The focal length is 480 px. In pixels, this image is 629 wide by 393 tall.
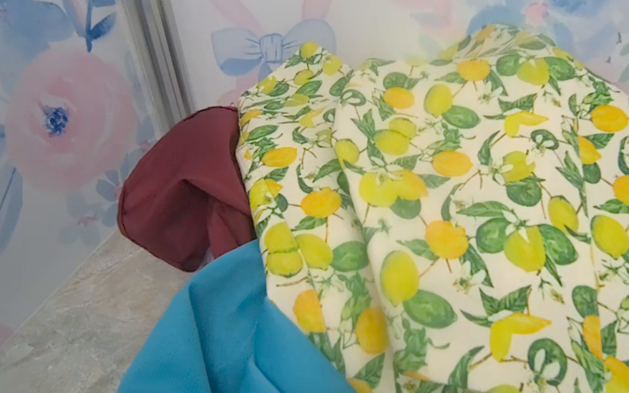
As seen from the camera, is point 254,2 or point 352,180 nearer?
point 352,180

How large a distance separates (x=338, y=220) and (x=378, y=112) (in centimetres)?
8.0

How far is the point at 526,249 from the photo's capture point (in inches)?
9.29

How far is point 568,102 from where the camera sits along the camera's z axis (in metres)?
0.294

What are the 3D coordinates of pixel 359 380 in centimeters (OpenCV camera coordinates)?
(2.3, 8.0, 23.0)

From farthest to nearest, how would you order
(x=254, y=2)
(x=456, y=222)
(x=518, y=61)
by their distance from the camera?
(x=254, y=2)
(x=518, y=61)
(x=456, y=222)

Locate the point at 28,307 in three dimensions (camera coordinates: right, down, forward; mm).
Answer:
(-239, 87, 453)

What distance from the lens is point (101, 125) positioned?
1.658 feet

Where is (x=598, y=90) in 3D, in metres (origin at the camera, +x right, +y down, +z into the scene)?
(0.189, -0.066, 0.294)

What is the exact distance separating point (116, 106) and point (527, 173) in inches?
16.52

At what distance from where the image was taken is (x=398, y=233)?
246 millimetres

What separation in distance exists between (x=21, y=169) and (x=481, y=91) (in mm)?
373

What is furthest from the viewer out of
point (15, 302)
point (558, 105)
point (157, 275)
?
point (15, 302)

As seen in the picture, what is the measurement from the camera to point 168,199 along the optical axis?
1.062ft

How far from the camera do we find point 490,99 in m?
0.303

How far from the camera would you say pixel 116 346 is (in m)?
0.354

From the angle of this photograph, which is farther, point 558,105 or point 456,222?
point 558,105

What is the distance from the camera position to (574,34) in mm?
412

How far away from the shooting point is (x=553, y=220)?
0.809 feet

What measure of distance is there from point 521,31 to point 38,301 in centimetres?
46.9

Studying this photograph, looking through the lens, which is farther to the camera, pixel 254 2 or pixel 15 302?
pixel 254 2

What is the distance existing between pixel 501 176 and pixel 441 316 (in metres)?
0.094

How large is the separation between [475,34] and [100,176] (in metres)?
0.391
